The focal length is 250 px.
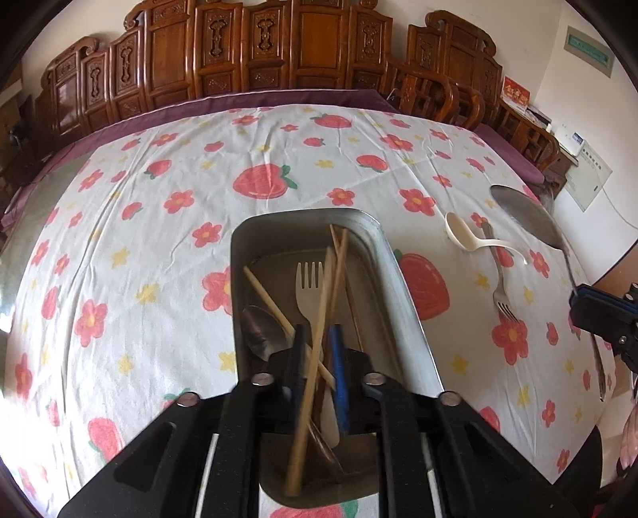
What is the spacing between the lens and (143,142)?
36.5 centimetres

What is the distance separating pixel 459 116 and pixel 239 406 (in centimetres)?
99.2

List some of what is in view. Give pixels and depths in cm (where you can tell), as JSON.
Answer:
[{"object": "metal spoon", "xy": [261, 331], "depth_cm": 16.4}, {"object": "metal tray", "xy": [393, 263], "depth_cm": 17.9}, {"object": "cream fork", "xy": [310, 279], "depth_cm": 21.5}, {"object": "wall panel", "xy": [590, 175]}, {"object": "chopstick", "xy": [315, 359]}]

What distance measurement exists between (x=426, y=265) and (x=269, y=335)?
180 mm

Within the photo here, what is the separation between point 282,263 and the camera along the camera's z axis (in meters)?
0.23

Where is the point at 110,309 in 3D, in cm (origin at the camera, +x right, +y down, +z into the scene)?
(-21.6, 3.9, 18.3)

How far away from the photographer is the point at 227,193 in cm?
28.3

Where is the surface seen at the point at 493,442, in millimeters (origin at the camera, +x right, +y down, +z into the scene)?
(48, 47, 42)

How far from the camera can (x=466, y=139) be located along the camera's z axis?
0.51 meters

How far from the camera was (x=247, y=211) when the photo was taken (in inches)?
10.53

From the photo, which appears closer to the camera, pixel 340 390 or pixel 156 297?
pixel 340 390

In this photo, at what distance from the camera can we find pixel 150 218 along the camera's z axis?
0.827ft

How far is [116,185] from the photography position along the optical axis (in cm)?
28.8

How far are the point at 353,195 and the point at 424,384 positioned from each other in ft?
0.77

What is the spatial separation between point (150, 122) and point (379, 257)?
1037 millimetres

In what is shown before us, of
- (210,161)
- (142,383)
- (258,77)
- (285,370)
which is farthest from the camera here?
(258,77)

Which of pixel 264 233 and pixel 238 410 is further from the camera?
pixel 264 233

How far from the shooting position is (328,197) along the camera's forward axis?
0.29 metres
